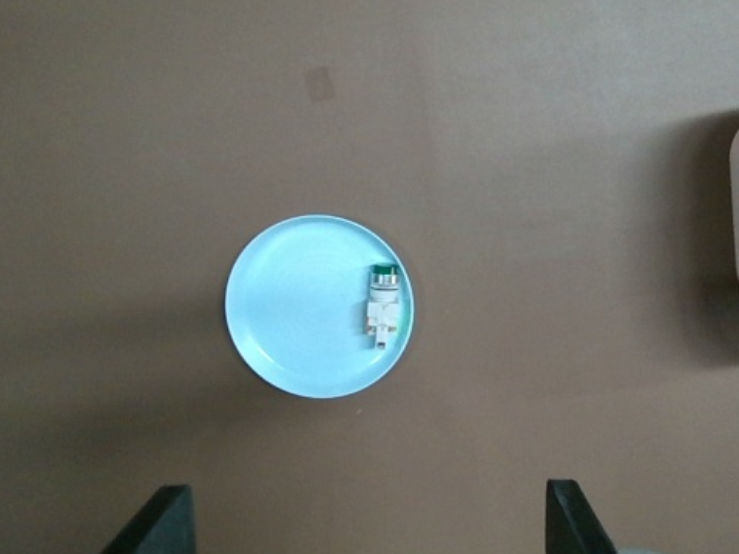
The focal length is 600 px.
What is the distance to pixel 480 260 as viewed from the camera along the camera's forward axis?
59.1 cm

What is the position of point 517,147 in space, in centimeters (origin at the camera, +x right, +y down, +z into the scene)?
(14.3, -12.5, 56.8)

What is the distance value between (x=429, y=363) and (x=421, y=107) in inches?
10.05

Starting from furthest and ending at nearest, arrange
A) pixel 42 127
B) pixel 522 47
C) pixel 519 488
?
pixel 519 488 → pixel 42 127 → pixel 522 47

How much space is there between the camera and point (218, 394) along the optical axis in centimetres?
63.4

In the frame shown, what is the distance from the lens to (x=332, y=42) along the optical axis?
56.2cm

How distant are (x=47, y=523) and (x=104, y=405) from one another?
156 mm

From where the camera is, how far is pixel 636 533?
634 millimetres

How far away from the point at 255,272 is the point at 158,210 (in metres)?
0.113

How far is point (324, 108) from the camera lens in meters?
0.573

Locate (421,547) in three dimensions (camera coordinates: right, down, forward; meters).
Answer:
(0.058, 0.295, 0.652)

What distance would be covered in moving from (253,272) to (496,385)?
272 millimetres

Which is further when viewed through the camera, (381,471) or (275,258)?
(381,471)

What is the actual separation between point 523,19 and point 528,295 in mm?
265

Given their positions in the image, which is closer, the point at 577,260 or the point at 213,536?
the point at 577,260

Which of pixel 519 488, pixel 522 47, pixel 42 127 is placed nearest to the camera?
pixel 522 47

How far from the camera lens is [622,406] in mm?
609

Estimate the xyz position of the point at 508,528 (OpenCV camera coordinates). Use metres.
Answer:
(0.151, 0.274, 0.642)

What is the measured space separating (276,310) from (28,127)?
297mm

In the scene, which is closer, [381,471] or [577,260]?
[577,260]

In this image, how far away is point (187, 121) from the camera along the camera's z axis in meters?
0.584

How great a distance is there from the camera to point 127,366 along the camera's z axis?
635 mm

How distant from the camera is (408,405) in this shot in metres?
0.623
